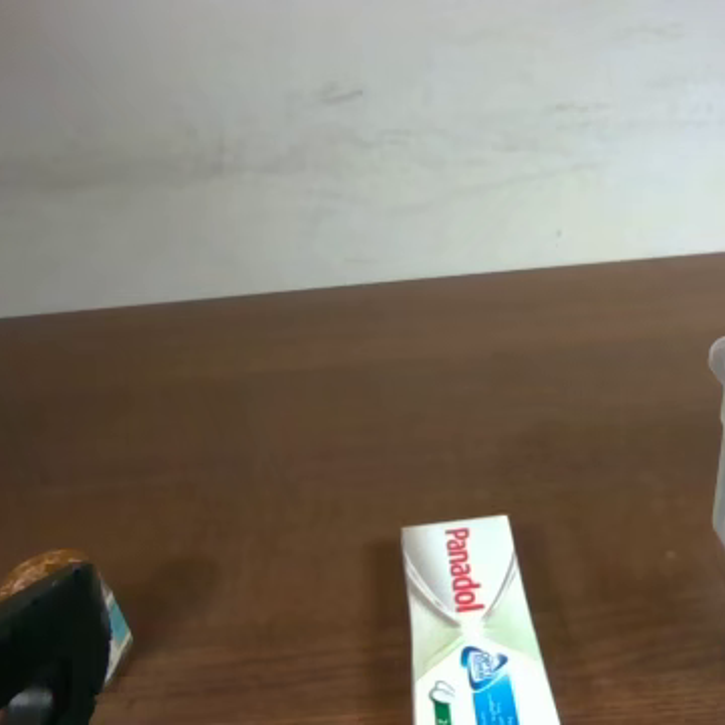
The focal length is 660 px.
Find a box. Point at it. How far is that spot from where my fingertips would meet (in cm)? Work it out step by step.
Where the fingertips would meet: pixel (422, 595), depth ≈ 9.5 cm
Box: pixel (478, 661), depth ≈ 23.9 cm
Forward = object depth - fingertip depth = 23.9 - 9.5 = 14.4 cm
Right of the fingertips ≈ 1.9 cm
Down from the fingertips ≈ 7.5 cm
Total distance = sqrt(forward^2 + right^2 + down^2) = sqrt(14.4^2 + 1.9^2 + 7.5^2) = 16.3 cm
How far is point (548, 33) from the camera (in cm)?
52.3
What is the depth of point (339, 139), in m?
0.552
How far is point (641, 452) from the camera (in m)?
0.379
